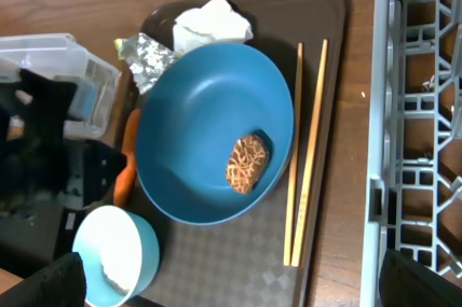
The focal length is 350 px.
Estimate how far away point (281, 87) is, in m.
0.359
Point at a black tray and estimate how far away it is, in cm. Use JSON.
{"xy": [225, 293], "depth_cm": 38.4}
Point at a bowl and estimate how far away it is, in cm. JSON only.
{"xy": [220, 97], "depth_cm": 43.2}
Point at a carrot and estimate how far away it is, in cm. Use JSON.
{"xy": [124, 191], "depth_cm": 47.2}
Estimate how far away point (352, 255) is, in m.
0.331
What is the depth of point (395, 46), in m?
0.289
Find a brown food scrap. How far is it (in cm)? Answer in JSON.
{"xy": [249, 158], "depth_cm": 37.4}
